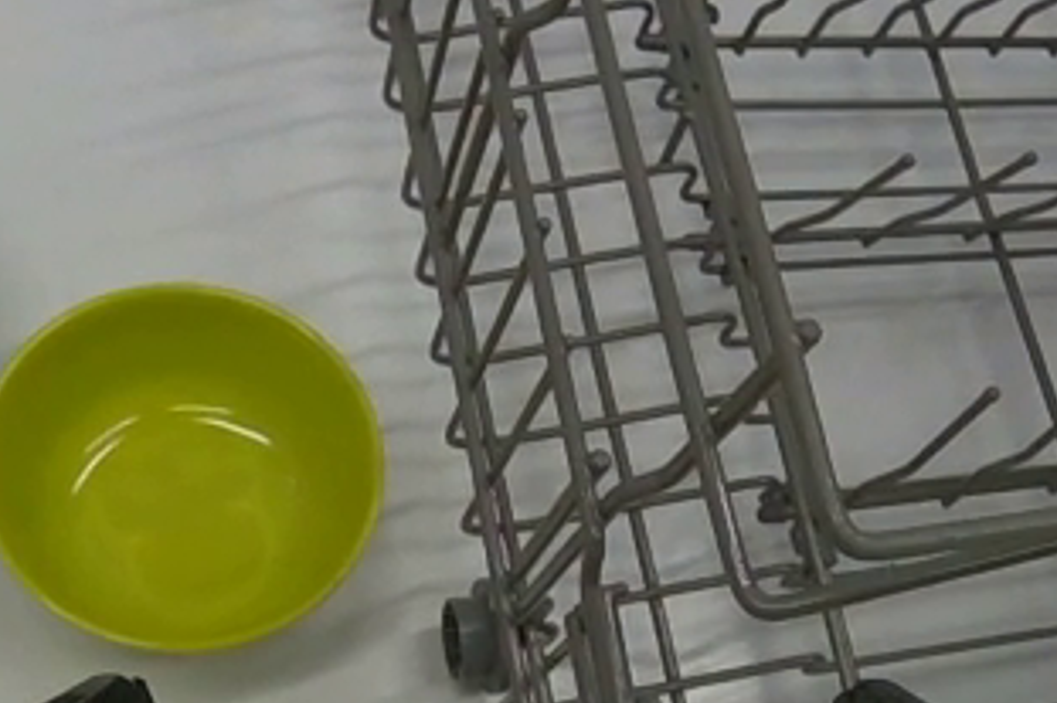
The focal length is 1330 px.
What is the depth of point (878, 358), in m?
0.49
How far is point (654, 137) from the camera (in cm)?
49.0
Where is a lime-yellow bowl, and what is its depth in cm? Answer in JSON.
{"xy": [175, 446], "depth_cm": 42.0}
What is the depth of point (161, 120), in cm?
47.0
